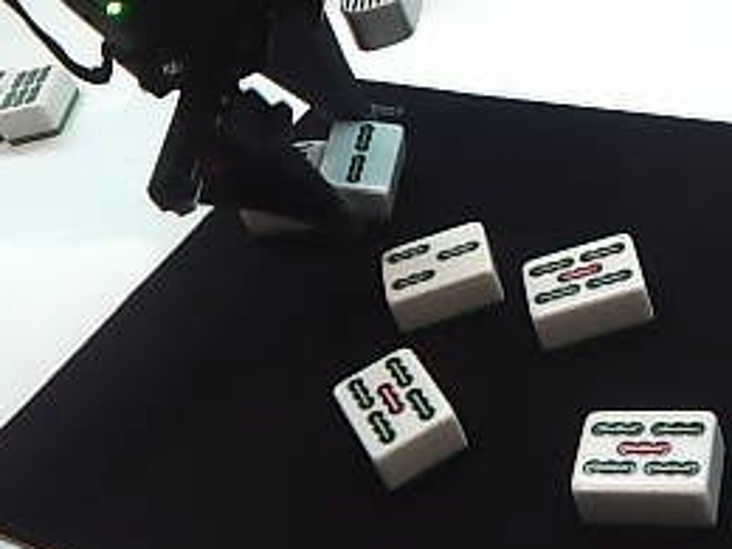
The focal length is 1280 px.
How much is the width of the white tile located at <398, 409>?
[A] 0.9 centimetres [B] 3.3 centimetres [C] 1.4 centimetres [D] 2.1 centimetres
B

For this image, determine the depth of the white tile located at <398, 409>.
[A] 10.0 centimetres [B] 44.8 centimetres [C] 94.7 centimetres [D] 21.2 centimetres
B

